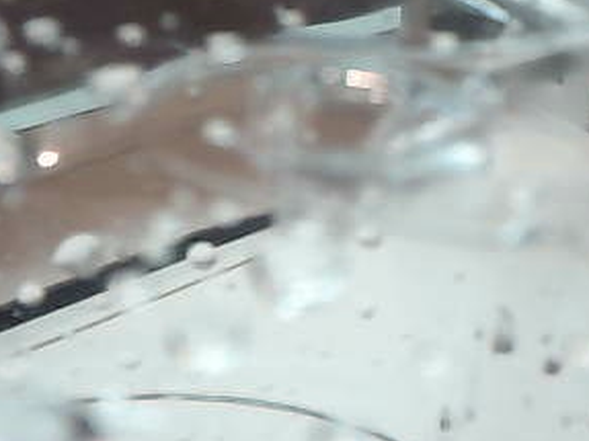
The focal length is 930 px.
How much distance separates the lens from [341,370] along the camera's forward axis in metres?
0.306

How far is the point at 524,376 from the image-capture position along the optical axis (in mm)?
309

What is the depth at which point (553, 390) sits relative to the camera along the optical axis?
304 millimetres

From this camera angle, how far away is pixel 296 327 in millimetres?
321

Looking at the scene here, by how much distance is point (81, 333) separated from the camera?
0.313 meters

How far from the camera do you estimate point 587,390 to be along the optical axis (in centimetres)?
30.5

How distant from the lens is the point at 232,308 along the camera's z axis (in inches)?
12.86

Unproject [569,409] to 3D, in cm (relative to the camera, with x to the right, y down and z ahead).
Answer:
(8.5, 5.8, 29.7)

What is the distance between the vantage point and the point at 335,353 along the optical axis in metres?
0.312
